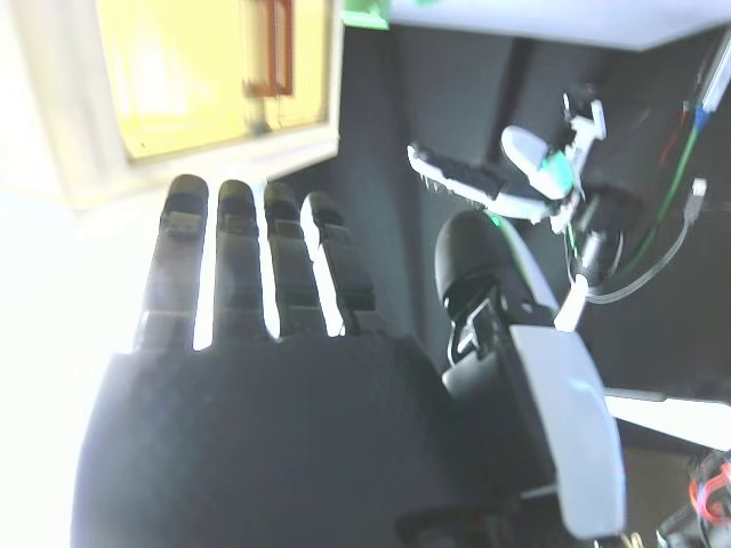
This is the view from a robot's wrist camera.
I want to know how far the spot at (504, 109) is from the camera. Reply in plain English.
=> The camera is 717mm from the spot at (504, 109).
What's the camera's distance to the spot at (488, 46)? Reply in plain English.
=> Looks like 673mm.
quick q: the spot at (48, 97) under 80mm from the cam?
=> no
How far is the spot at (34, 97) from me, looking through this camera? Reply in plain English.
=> Estimated at 106mm.
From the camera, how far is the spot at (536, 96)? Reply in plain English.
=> Around 690mm.
